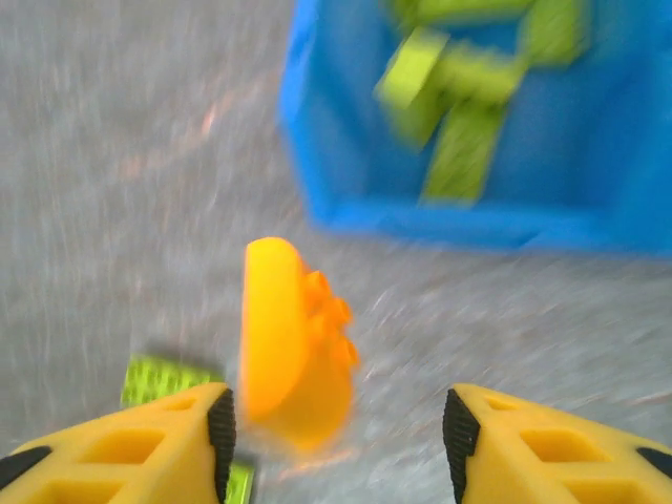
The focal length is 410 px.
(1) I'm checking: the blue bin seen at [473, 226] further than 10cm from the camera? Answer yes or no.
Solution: Yes
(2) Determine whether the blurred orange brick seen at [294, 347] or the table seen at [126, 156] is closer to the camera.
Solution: Looking at the blurred orange brick seen at [294, 347] and the table seen at [126, 156], the camera sits closer to the blurred orange brick.
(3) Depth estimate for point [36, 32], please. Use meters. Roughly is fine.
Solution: The camera is separated from point [36, 32] by 0.39m.
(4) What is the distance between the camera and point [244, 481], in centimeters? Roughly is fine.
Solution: Measured from the camera, point [244, 481] is 25cm away.
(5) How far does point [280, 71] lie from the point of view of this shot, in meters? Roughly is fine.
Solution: From the viewpoint of this photo, point [280, 71] is 0.31m away.
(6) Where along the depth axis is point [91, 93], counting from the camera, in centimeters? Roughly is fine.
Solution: The estimated depth of point [91, 93] from the camera is 36cm.
